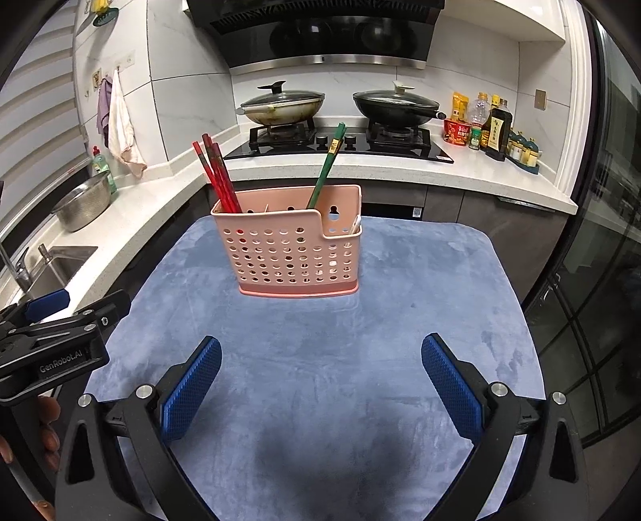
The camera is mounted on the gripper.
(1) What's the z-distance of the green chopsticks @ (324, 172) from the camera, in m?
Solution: Around 0.286m.
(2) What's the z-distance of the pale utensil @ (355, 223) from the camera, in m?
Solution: Around 0.309m.
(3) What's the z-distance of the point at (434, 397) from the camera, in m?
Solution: Around 0.243m.
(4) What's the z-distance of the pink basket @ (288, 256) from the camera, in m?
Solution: Around 0.316m.
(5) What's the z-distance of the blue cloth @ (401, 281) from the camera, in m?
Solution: Around 0.381m.
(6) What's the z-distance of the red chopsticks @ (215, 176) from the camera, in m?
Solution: Around 0.295m.
